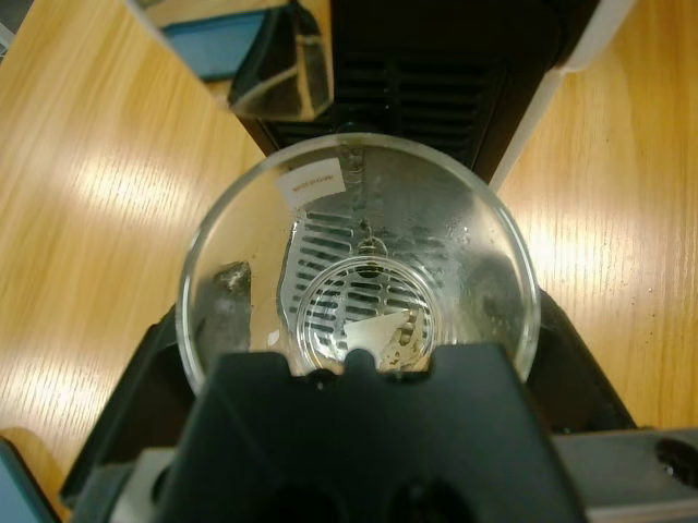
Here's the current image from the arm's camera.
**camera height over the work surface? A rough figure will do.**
0.17 meters

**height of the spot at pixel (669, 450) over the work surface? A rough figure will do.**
0.12 meters

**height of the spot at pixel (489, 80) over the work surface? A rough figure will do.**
0.11 meters

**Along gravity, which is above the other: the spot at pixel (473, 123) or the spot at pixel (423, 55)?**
the spot at pixel (423, 55)

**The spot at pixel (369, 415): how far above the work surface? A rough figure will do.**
0.12 meters

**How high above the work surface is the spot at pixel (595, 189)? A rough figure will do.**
0.00 meters

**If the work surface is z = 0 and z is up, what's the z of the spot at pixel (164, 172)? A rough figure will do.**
0.00 meters

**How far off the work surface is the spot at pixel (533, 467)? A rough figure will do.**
0.13 meters

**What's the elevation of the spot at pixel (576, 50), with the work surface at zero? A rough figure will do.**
0.12 meters

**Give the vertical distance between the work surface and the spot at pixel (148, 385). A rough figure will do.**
0.10 meters

